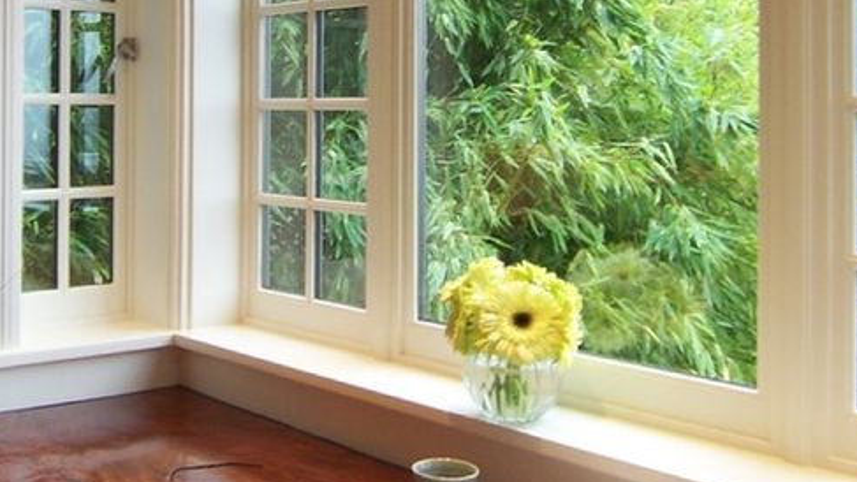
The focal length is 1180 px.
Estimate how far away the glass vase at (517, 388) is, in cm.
181.9
